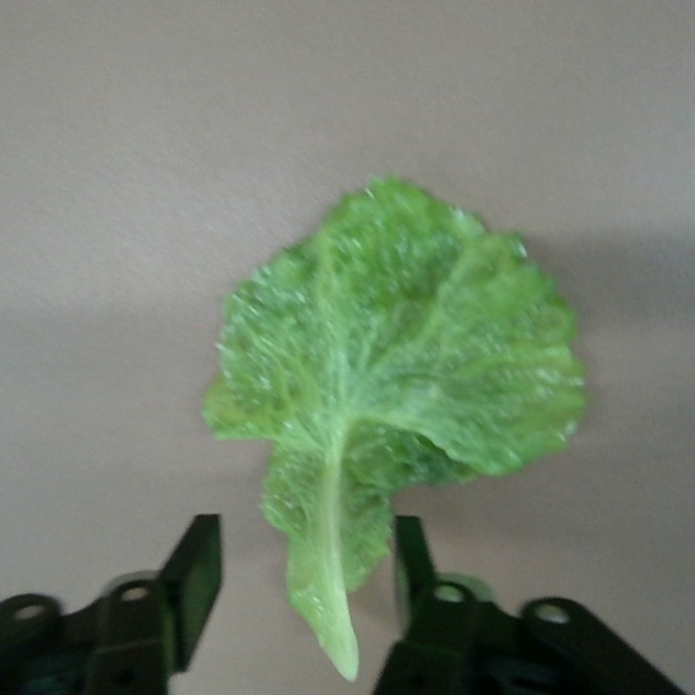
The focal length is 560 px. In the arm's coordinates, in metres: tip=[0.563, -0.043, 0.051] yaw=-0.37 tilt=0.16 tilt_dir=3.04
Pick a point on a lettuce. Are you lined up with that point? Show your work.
Lettuce: pixel (396, 348)
Where the gripper would land: (329, 510)
Error right in the picture ~ 0.025 m
Error up in the picture ~ 0.059 m
Picture right, in the arm's axes = (cos(yaw), sin(yaw)) = (cos(-0.37), sin(-0.37)) = (0.932, -0.362)
Picture up, in the arm's axes = (-sin(yaw), cos(yaw)) = (0.362, 0.932)
Move = error right * picture right + error up * picture up = 0.025 * (0.932, -0.362) + 0.059 * (0.362, 0.932) = (0.045, 0.046) m
Goal = tip + move = (0.563, -0.043) + (0.045, 0.046) = (0.608, 0.003) m
Distance to move = sqrt(0.045**2 + 0.046**2) = 0.064 m
Lined up (within 0.02 m)? 0.064 >= 0.02, so no
